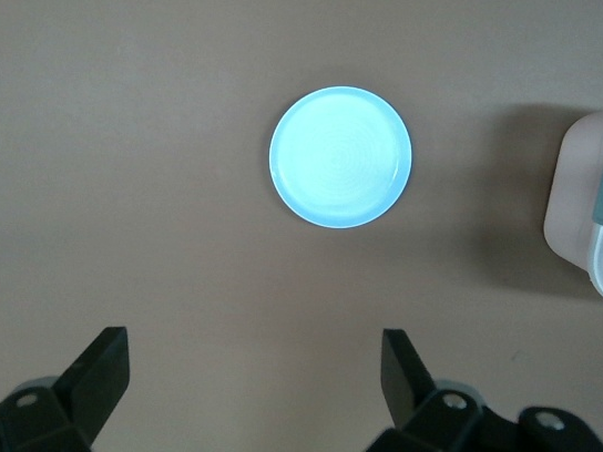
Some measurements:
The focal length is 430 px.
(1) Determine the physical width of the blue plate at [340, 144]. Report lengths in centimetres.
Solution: About 18.5 centimetres.
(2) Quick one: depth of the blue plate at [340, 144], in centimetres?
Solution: About 57.2 centimetres.
